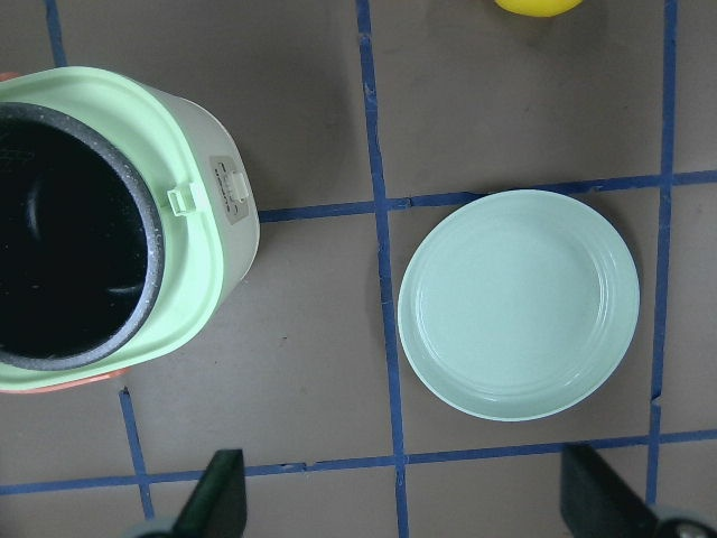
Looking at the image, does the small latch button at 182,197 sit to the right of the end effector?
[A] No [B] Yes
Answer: [A]
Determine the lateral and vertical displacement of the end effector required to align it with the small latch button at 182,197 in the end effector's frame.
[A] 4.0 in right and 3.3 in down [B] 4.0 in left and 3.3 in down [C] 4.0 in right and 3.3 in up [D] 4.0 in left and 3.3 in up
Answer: [D]
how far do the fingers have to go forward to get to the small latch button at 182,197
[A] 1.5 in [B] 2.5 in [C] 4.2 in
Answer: [C]
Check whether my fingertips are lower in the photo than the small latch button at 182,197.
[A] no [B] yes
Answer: [B]
